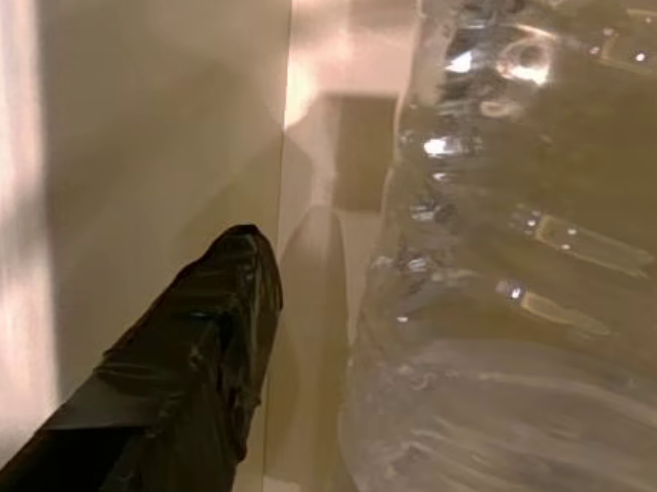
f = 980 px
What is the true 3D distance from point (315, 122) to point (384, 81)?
Measured point to point, point (315, 122) and point (384, 81) are 1.3 centimetres apart.
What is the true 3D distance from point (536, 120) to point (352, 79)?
Measured point to point, point (536, 120) and point (352, 79) are 5.6 centimetres apart.
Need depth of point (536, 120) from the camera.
The depth of point (536, 120) is 10.9 centimetres.
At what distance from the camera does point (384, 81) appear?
In this image, the depth of point (384, 81) is roughly 15.9 centimetres.
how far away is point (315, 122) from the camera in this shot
In this image, the depth of point (315, 122) is roughly 16.3 centimetres.
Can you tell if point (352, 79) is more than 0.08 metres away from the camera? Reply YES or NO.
YES
